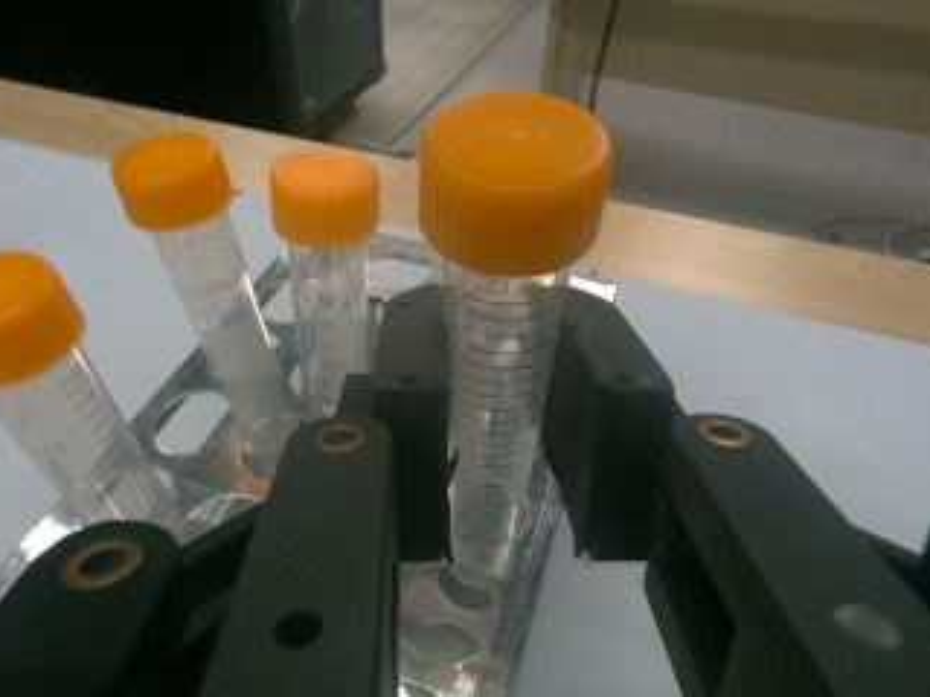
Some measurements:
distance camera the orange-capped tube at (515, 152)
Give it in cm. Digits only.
5.8

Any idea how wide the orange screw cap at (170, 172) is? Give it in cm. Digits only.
1.9

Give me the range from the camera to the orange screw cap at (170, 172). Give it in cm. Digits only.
11.7

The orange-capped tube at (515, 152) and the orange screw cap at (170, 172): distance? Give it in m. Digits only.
0.083

